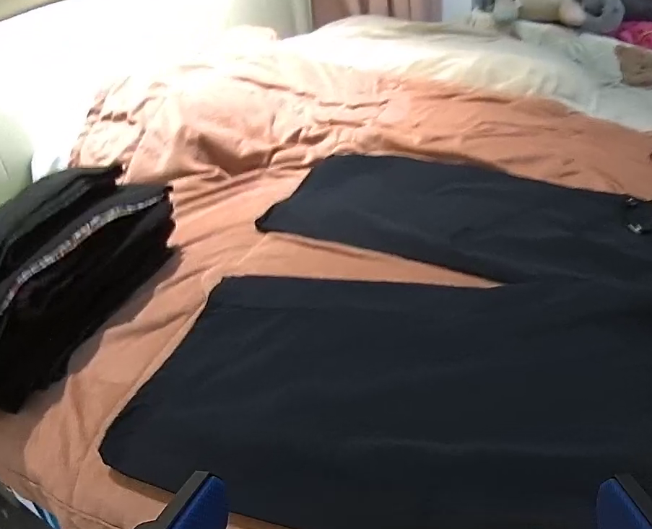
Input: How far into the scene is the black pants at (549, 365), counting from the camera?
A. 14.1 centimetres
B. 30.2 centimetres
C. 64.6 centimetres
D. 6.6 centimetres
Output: B. 30.2 centimetres
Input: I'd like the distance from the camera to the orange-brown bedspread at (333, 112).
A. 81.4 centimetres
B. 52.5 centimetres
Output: A. 81.4 centimetres
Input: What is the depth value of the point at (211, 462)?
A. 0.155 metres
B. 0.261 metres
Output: B. 0.261 metres
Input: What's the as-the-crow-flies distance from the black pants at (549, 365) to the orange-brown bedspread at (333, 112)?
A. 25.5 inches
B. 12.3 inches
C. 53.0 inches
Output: A. 25.5 inches
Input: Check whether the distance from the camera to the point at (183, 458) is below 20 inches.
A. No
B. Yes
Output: B. Yes
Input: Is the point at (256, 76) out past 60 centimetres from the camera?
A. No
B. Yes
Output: B. Yes
